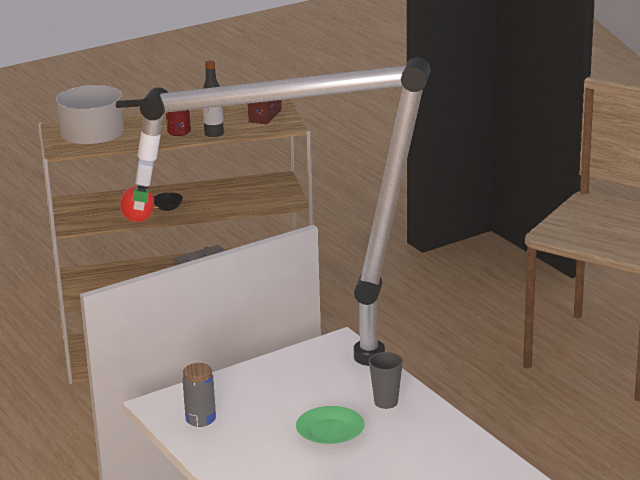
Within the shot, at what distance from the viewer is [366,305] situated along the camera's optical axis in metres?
3.639

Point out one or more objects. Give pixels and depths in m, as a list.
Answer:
- plate [330, 424]: 3.471 m

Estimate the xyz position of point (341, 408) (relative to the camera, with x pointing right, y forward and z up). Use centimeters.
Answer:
(4.8, 350.5, -37.6)

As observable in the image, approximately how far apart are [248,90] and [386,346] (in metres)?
1.866

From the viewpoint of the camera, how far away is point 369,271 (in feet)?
11.805

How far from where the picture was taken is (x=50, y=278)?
5.658m

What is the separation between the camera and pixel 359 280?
3.634 meters

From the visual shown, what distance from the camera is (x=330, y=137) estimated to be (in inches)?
266.04

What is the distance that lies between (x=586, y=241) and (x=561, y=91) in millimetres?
734

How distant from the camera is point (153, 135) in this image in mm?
3565

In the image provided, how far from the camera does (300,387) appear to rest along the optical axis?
362.0 centimetres

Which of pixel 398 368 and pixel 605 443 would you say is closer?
pixel 398 368

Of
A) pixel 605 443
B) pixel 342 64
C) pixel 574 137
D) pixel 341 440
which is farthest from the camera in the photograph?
pixel 342 64

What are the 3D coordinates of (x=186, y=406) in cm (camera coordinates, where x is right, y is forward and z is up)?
(-29.4, 346.9, -36.7)

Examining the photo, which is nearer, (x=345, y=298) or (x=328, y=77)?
(x=328, y=77)

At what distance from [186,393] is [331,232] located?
253.1 centimetres

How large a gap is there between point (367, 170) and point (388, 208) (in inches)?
115.21

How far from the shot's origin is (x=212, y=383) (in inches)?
135.95
